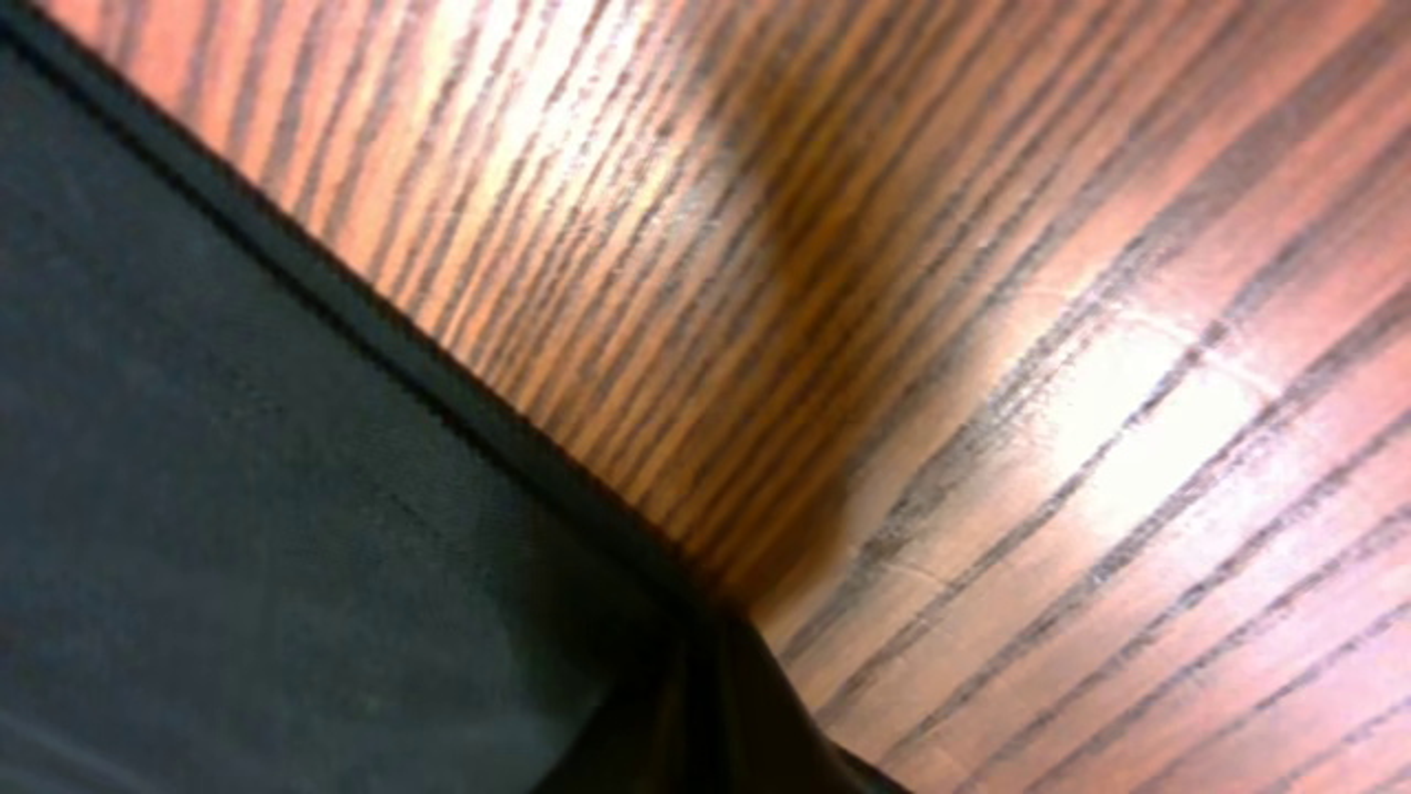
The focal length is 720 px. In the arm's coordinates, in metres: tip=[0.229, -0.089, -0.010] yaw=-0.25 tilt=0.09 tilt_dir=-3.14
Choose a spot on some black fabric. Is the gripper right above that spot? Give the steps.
Black fabric: pixel (340, 603)
Where the gripper would land: (698, 654)
Error right in the picture ≈ -0.050 m
Error up in the picture ≈ 0.003 m
Picture right, in the arm's axes = (cos(yaw), sin(yaw)) = (cos(-0.25), sin(-0.25)) = (0.969, -0.247)
Picture up, in the arm's axes = (-sin(yaw), cos(yaw)) = (0.247, 0.969)
Move = error right × picture right + error up × picture up = -0.050 × (0.969, -0.247) + 0.003 × (0.247, 0.969) = (-0.048, 0.015) m
Goal = tip + move = (0.229, -0.089) + (-0.048, 0.015) = (0.181, -0.074) m
Distance to move = √((-0.048)² + 0.015²) = 0.050 m
Lined up (within 0.02 m)? 0.050 ≥ 0.02, so no
